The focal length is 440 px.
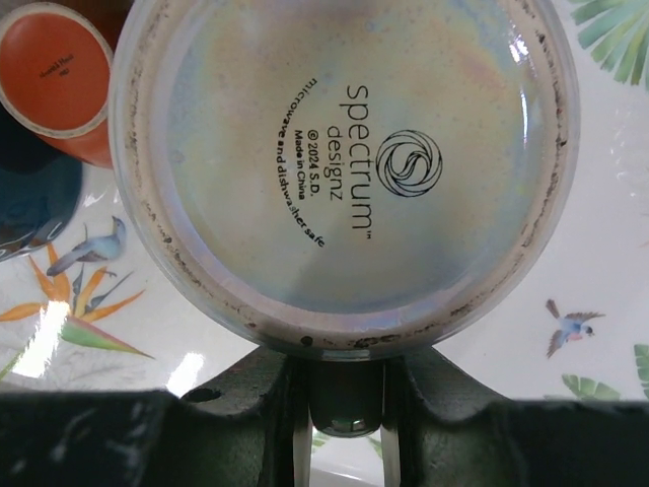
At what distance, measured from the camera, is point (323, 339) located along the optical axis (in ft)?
0.28

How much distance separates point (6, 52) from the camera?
0.14m

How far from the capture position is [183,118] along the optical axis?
3.10 inches

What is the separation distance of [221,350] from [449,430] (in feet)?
0.62

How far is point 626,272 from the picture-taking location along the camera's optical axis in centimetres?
20.0

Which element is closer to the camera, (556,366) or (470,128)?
(470,128)

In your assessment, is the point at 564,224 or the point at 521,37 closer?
the point at 521,37

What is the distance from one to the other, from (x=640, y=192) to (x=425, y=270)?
17.0 centimetres

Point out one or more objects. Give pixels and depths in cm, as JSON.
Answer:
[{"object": "floral mug", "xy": [346, 172], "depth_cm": 7.9}, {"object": "orange cup", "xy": [53, 66], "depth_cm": 13.6}]

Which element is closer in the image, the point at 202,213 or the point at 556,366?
the point at 202,213

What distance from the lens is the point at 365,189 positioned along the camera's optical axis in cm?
7.9

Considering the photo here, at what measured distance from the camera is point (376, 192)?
3.13 inches

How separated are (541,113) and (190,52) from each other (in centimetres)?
6.3

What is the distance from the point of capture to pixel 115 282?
21.1 centimetres

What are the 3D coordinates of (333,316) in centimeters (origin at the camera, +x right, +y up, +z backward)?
(0.2, -1.4, -8.4)

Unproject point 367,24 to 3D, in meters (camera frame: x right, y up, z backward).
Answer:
(0.007, 0.037, -0.074)

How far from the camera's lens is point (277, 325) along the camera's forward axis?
0.09m

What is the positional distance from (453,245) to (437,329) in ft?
0.06
